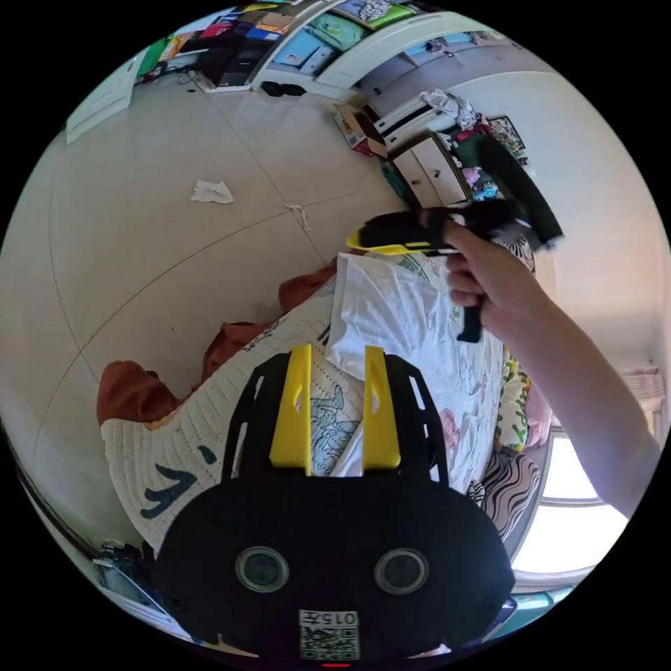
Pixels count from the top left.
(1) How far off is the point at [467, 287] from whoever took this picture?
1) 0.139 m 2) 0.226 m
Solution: 1
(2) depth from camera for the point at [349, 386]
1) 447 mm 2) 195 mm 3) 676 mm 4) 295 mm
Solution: 2
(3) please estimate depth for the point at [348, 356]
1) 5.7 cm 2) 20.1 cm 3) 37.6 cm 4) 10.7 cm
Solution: 2
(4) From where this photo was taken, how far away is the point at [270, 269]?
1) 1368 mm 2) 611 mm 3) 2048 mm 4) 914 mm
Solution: 2
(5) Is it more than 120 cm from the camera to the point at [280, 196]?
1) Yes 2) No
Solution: 2
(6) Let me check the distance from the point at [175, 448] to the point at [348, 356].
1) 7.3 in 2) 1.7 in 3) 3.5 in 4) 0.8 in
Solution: 1
